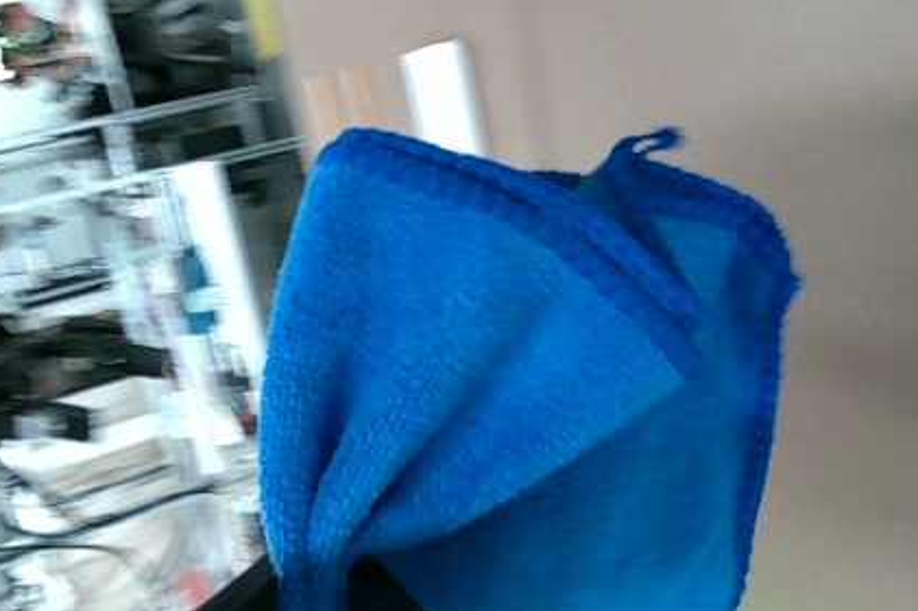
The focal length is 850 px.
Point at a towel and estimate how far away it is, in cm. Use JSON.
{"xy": [515, 428], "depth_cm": 13.7}
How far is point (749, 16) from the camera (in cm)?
52.7
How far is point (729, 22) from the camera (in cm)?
54.3
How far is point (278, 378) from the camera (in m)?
0.141
